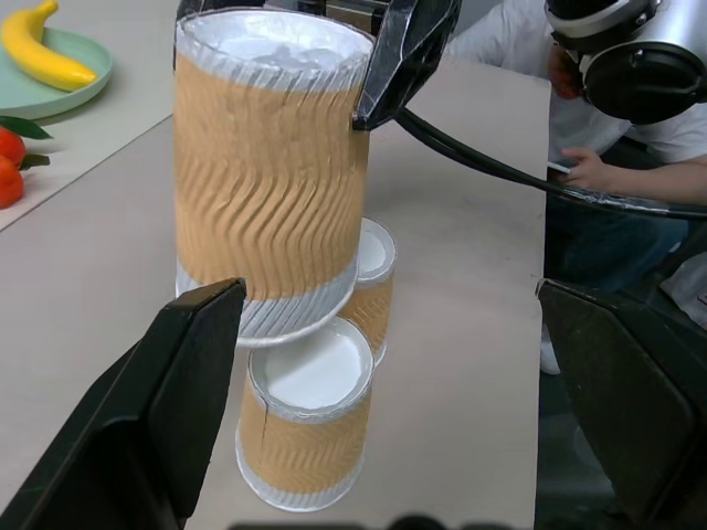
> How far away does the surface at (578, 351) sit from the point where this was shot?
[1] 9 cm
[2] 14 cm
[1] 9 cm
> Can you estimate how far the surface at (329, 372) is from the surface at (530, 385)?
[1] 16 cm
[2] 35 cm
[3] 73 cm
[4] 156 cm
[1] 16 cm
> Of the surface at (512, 423) and the surface at (329, 372), which is a longer way from the camera?
[1] the surface at (512, 423)
[2] the surface at (329, 372)
[1] the surface at (512, 423)
> How far into the scene is the surface at (403, 423), counting from the camera?
[1] 89 cm
[2] 25 cm
[3] 47 cm
[4] 168 cm
[2] 25 cm
> Need depth of the surface at (530, 385) from the camera.
[1] 13 cm
[2] 28 cm
[2] 28 cm
> How far back from the lens is the surface at (59, 35)?
[1] 49 cm
[2] 222 cm
[3] 104 cm
[1] 49 cm
> Not the pixel distance, the real one: how far is the surface at (512, 423) from the surface at (187, 392)?
[1] 60 cm
[2] 94 cm
[3] 24 cm
[4] 38 cm
[3] 24 cm
> What is the direct line distance between the surface at (59, 35) and the surface at (578, 351)?
[1] 101 cm
[2] 62 cm
[2] 62 cm
